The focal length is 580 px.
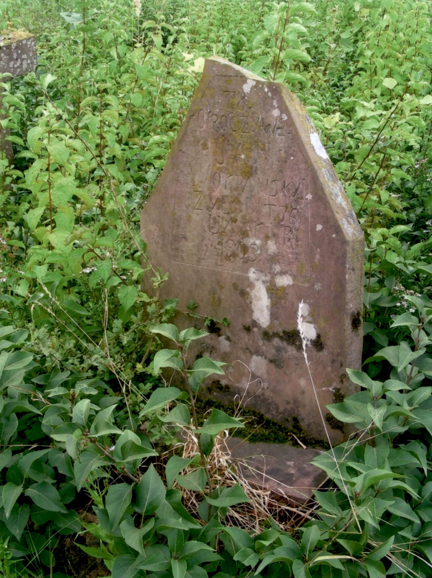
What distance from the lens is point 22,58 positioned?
529 centimetres

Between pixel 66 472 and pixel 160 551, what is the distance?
0.49 metres

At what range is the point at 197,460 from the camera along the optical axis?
6.39 feet

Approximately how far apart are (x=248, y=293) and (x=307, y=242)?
365 millimetres

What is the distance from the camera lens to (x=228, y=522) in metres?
2.08

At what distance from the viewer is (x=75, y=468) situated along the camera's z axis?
1.73m

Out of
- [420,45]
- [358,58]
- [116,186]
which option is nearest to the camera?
[116,186]

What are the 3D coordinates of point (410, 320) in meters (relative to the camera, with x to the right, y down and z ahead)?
(0.74, 0.12, 2.22)

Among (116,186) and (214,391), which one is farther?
(116,186)

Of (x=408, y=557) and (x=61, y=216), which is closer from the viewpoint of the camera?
(x=408, y=557)

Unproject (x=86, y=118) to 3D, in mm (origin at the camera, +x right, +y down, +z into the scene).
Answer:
(-844, -1111, 3791)

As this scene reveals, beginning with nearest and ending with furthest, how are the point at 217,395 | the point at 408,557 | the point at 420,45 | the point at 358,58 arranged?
the point at 408,557 < the point at 217,395 < the point at 420,45 < the point at 358,58

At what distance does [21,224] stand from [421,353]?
2.88 m

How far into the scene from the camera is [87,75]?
14.6ft

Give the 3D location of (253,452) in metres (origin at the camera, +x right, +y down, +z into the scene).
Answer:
(0.15, 0.67, 2.39)

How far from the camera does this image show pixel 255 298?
249 centimetres

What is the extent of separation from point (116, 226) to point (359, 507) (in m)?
1.92

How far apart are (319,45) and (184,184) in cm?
420

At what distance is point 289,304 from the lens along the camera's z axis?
7.91 feet

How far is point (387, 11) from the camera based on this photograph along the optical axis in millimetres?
5258

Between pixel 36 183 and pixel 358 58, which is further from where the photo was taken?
pixel 358 58

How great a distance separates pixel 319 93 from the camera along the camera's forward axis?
17.0 ft

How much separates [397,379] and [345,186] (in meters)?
1.31
